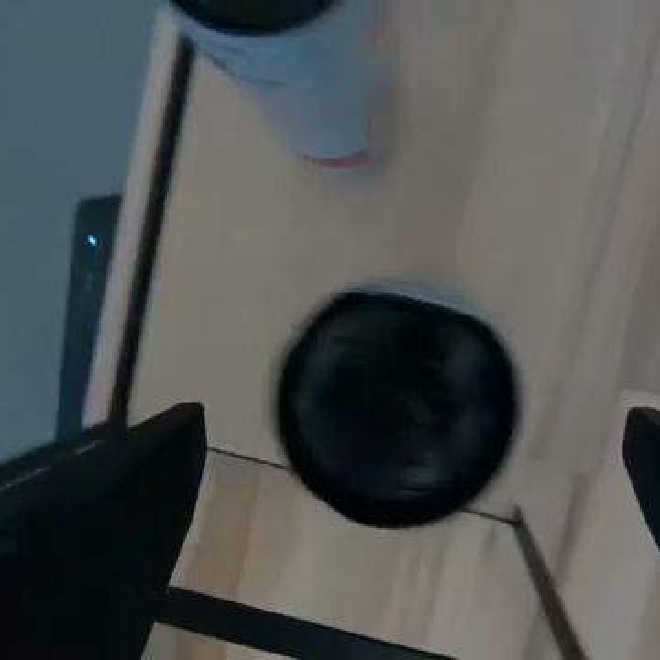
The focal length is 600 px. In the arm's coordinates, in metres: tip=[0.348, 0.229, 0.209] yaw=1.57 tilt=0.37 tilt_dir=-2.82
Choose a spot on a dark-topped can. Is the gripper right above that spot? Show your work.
Dark-topped can: at (398, 404)
Spot straight below the gripper: (436, 425)
Error right in the picture ≈ -0.008 m
Error up in the picture ≈ 0.004 m
Picture right, in the arm's axes = (cos(yaw), sin(yaw)) = (cos(1.57), sin(1.57)) = (0.001, 1.000)
Picture up, in the arm's axes = (-sin(yaw), cos(yaw)) = (-1.000, 0.001)
Move = error right · picture right + error up · picture up = -0.008 · (0.001, 1.000) + 0.004 · (-1.000, 0.001) = (-0.004, -0.008) m
New position = tip + move = (0.348, 0.229) + (-0.004, -0.008) = (0.344, 0.221) m
Distance to move = √((-0.004)² + (-0.008)²) = 0.009 m
Lined up (within 0.02 m)? 0.009 < 0.02, so yes
